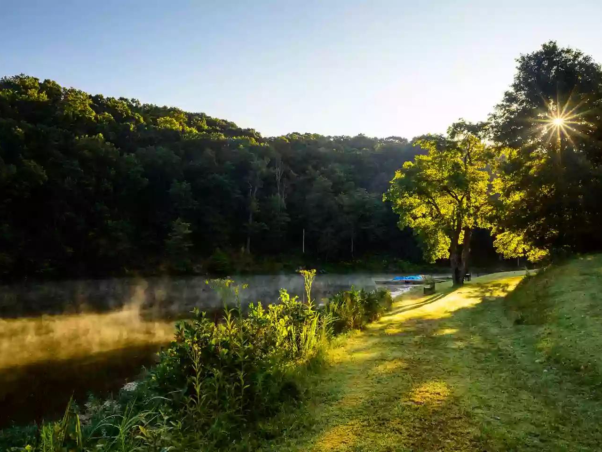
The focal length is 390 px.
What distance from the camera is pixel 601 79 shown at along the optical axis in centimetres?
1761

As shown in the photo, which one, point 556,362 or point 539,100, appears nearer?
point 556,362

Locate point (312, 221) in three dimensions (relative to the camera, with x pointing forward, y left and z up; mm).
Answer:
(60934, -1848, 626)

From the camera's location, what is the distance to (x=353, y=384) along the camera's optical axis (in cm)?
655

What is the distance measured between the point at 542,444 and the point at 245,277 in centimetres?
4343

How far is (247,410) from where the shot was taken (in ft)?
16.8

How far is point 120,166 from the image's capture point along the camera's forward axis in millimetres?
52037

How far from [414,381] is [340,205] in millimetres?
55395

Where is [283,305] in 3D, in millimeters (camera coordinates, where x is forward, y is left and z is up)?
(8415, 380, -1738)

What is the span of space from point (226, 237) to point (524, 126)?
41.4 m

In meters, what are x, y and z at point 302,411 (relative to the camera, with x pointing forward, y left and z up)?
(5.48, -0.02, -2.63)

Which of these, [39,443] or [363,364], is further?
[363,364]

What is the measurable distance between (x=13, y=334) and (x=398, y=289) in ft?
86.1

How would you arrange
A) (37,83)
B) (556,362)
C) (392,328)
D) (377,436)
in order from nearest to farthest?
1. (377,436)
2. (556,362)
3. (392,328)
4. (37,83)

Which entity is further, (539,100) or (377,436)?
(539,100)

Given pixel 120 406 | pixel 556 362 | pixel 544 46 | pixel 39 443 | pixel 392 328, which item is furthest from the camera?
pixel 544 46

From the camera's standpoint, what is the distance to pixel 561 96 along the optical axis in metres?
17.9

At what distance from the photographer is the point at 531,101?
19.0 meters

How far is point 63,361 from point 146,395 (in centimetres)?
976

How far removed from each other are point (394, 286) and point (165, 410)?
33608 millimetres

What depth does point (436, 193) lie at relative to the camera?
2360cm

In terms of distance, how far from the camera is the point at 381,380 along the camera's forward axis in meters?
6.69

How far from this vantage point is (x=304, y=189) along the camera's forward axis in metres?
66.0
